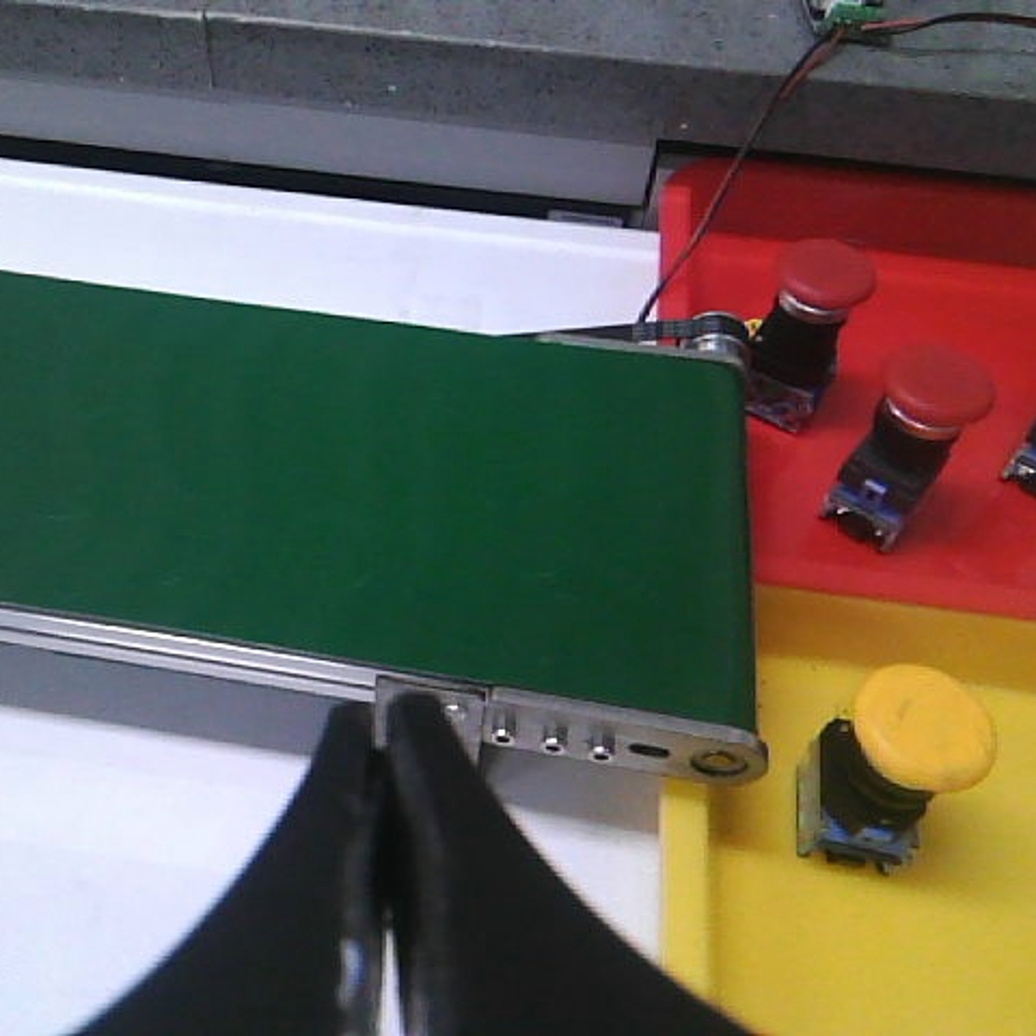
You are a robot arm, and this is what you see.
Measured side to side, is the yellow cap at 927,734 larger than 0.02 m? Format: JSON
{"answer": true}
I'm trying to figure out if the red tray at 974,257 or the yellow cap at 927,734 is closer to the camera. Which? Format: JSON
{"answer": "yellow cap"}
